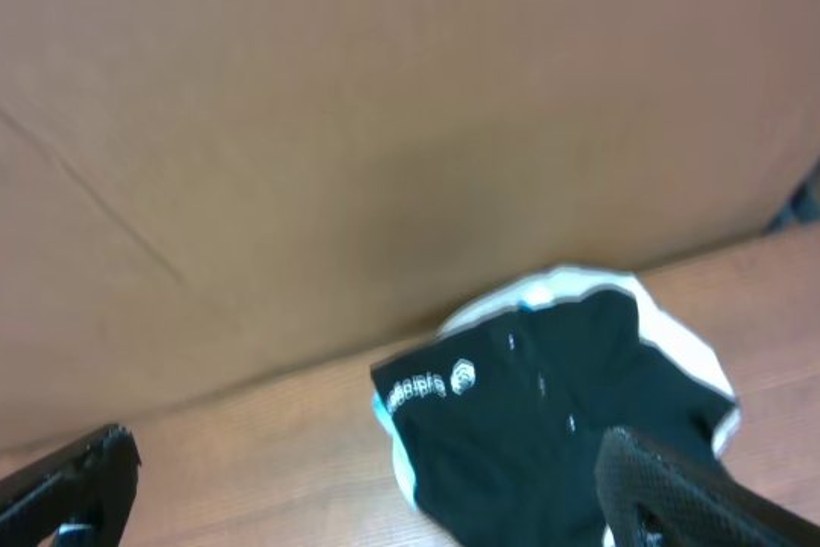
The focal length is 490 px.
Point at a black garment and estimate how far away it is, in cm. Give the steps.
Pixel: (500, 441)
Edges: (416, 485), (685, 374)
Apparent size = √((685 - 416)² + (485 - 374)²) = 291 px
Real size ≈ 23.0 cm
Depth = focal length × real size / apparent size = 490 × 23.0 / 291 = 38.7 cm
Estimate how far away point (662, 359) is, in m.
0.390
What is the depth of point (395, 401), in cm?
42.0
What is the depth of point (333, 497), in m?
0.548
